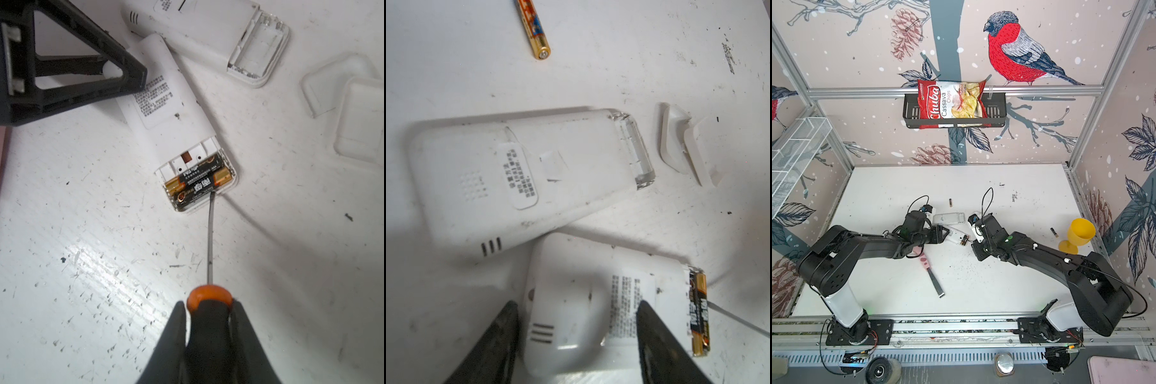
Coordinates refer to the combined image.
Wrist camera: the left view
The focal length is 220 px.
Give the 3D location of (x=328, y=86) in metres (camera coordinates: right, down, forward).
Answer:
(0.101, -0.073, 0.151)

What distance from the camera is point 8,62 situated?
100mm

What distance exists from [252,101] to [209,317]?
0.143 metres

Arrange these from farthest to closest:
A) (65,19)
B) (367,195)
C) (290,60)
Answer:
(290,60) → (367,195) → (65,19)

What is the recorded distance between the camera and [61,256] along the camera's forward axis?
0.569 feet

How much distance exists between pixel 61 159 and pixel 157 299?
0.129 meters

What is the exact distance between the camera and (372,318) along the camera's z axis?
0.133 m

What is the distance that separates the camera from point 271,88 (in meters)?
0.162

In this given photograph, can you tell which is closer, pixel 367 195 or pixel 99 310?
pixel 367 195

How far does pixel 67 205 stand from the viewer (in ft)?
0.584

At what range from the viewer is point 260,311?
145 mm

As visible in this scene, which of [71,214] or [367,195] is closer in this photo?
[367,195]

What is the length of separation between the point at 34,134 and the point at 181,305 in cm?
18.6

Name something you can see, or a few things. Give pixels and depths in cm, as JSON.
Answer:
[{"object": "screwdriver", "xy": [210, 299], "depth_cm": 8.8}]

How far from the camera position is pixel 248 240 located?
15.2cm

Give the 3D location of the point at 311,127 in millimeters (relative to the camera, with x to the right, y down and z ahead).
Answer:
(90, -45, 154)

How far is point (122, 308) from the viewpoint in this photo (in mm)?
161
